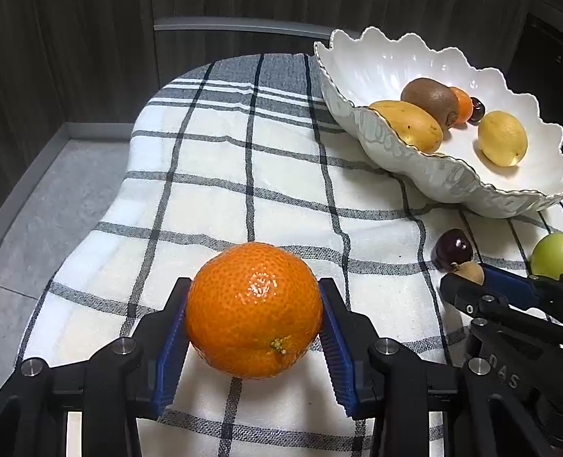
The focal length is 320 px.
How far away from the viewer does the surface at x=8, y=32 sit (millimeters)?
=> 484 mm from the camera.
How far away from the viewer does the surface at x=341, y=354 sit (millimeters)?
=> 80 mm from the camera.
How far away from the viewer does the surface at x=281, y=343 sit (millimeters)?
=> 85 mm from the camera.
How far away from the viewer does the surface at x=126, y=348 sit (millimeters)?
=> 71 mm from the camera.
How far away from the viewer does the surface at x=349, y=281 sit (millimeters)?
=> 189 mm from the camera.
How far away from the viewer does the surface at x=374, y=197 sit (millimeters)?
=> 240 mm from the camera.
